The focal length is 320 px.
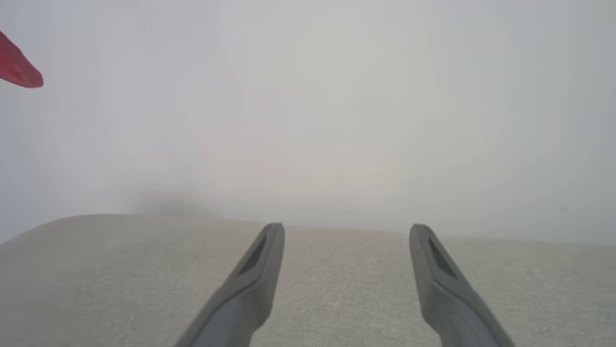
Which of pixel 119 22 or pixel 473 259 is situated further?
pixel 119 22

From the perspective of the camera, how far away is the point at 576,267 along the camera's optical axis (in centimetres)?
27.9

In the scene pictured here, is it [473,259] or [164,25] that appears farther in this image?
[164,25]

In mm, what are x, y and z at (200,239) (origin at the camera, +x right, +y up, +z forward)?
(-135, -85, 419)

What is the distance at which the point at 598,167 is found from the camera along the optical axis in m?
0.396

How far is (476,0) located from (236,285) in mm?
431

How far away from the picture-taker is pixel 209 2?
1.552 ft

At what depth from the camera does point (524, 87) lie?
387mm

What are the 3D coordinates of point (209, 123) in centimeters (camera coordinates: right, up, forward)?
(-16.6, 8.4, 56.4)

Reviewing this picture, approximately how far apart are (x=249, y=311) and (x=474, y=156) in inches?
17.84

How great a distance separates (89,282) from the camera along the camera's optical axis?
14.75 inches

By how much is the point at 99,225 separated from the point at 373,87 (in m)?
0.461

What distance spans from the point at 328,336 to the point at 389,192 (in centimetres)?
30.7

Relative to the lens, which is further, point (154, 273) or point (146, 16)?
point (146, 16)

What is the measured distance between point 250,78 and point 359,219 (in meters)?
0.296

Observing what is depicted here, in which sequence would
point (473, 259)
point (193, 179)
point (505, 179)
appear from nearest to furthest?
point (473, 259)
point (505, 179)
point (193, 179)

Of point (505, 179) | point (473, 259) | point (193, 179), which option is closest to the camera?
point (473, 259)

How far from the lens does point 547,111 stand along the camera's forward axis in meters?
0.389

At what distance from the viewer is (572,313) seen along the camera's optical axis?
0.232 metres

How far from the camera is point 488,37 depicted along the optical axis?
377 millimetres

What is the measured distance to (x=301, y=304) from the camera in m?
0.287

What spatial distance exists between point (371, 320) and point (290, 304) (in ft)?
0.245

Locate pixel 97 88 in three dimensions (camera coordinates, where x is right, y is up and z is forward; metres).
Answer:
(-0.375, 0.152, 0.603)
